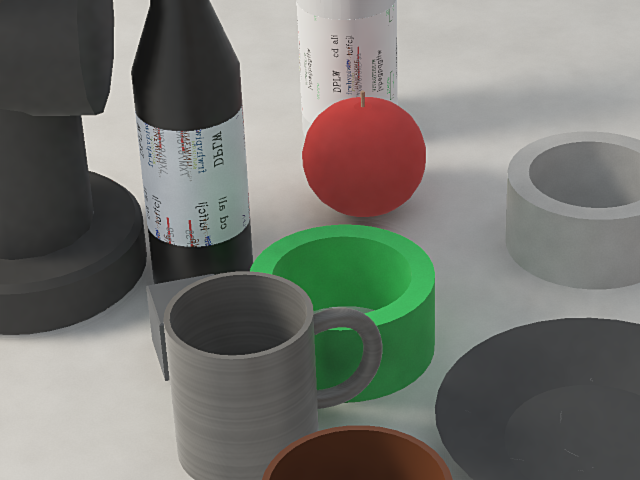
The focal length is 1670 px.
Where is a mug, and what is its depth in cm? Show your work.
Pixel: (254, 389)
Opposite edges: (170, 383), (380, 361)
Apparent span = sqrt((380 - 170)^2 + (383 - 361)^2) = 211 px
Real span ≈ 11.0 cm
Distance from the camera = focal length * real span / apparent span = 1670 * 11.0 / 211 = 87.1 cm
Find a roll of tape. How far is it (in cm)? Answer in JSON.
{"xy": [363, 283], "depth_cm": 94.9}
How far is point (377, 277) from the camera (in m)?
0.942
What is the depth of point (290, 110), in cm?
115.8
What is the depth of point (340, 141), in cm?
99.8
